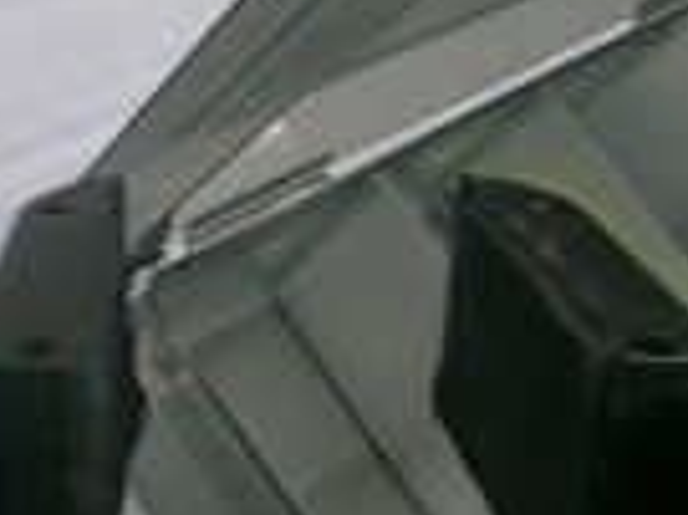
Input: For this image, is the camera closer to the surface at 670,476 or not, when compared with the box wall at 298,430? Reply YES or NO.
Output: YES.
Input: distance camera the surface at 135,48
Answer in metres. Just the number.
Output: 0.224
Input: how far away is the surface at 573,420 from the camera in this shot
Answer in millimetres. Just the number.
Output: 84
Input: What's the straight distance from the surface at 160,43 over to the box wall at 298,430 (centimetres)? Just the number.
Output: 8.6
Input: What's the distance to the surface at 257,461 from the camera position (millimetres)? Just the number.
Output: 148
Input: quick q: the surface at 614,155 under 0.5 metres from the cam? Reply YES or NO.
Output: YES.
